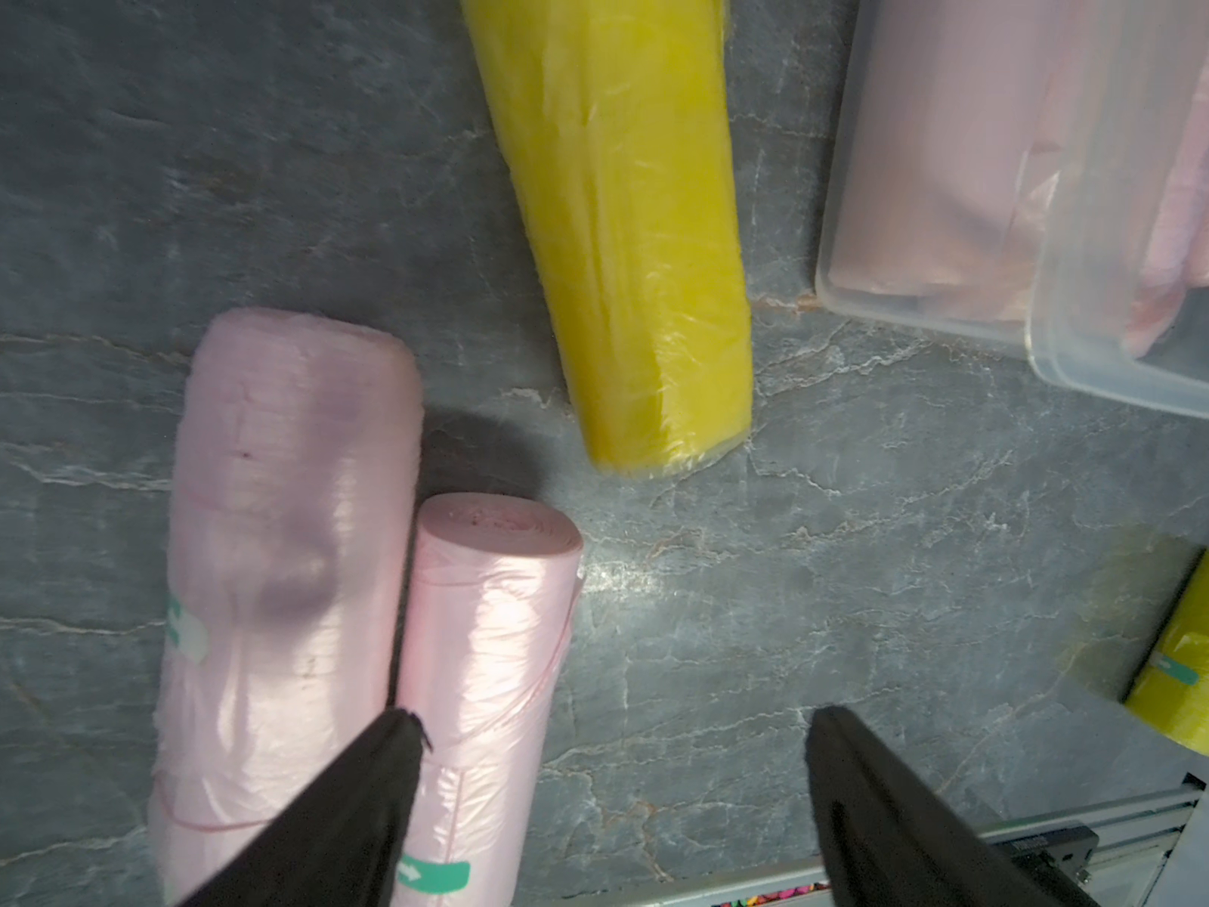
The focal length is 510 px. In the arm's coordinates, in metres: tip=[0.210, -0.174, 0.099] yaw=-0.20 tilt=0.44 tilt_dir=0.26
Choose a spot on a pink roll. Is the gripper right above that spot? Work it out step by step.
Pink roll: at (496, 549)
Where the gripper would land: (537, 601)
Offset right in the picture ≈ -0.010 m
Offset up in the picture ≈ 0.015 m
Picture right, in the arm's axes = (cos(yaw), sin(yaw)) = (cos(-0.20), sin(-0.20)) = (0.980, -0.199)
Picture up, in the arm's axes = (-sin(yaw), cos(yaw)) = (0.199, 0.980)
Move = offset right × picture right + offset up × picture up = -0.010 × (0.980, -0.199) + 0.015 × (0.199, 0.980) = (-0.007, 0.017) m
Target = tip + move = (0.210, -0.174) + (-0.007, 0.017) = (0.203, -0.157) m
Length of the move = √((-0.007)² + 0.017²) = 0.018 m
Lined up (within 0.02 m)? 0.018 < 0.02, so yes
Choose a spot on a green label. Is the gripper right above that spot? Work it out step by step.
Green label: at (425, 877)
Where the gripper would land: (537, 601)
Offset right in the picture ≈ -0.036 m
Offset up in the picture ≈ -0.077 m
Picture right, in the arm's axes = (cos(yaw), sin(yaw)) = (cos(-0.20), sin(-0.20)) = (0.980, -0.199)
Picture up, in the arm's axes = (-sin(yaw), cos(yaw)) = (0.199, 0.980)
Move = offset right × picture right + offset up × picture up = -0.036 × (0.980, -0.199) + (-0.077) × (0.199, 0.980) = (-0.051, -0.068) m
Target = tip + move = (0.210, -0.174) + (-0.051, -0.068) = (0.159, -0.242) m
Length of the move = √((-0.051)² + (-0.068)²) = 0.085 m
Lined up (within 0.02 m)? 0.085 ≥ 0.02, so no
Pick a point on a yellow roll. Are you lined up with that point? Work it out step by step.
Yellow roll: at (601, 73)
Where the gripper would land: (537, 601)
Offset right in the picture ≈ 0.014 m
Offset up in the picture ≈ 0.114 m
Picture right, in the arm's axes = (cos(yaw), sin(yaw)) = (cos(-0.20), sin(-0.20)) = (0.980, -0.199)
Picture up, in the arm's axes = (-sin(yaw), cos(yaw)) = (0.199, 0.980)
Move = offset right × picture right + offset up × picture up = 0.014 × (0.980, -0.199) + 0.114 × (0.199, 0.980) = (0.036, 0.109) m
Target = tip + move = (0.210, -0.174) + (0.036, 0.109) = (0.246, -0.065) m
Length of the move = √(0.036² + 0.109²) = 0.115 m
Lined up (within 0.02 m)? 0.115 ≥ 0.02, so no
